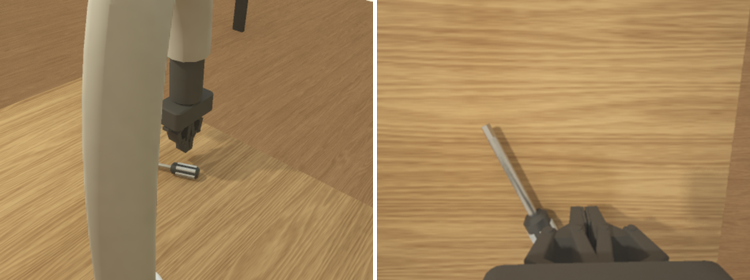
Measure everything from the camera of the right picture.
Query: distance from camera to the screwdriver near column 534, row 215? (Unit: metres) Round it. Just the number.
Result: 0.17
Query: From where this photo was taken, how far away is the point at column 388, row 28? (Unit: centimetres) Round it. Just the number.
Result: 16
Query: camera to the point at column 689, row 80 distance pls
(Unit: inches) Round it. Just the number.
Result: 7
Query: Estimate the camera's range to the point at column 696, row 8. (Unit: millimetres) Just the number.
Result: 160
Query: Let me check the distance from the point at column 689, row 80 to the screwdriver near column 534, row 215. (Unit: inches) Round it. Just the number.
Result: 6
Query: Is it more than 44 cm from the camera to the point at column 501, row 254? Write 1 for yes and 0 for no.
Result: 0
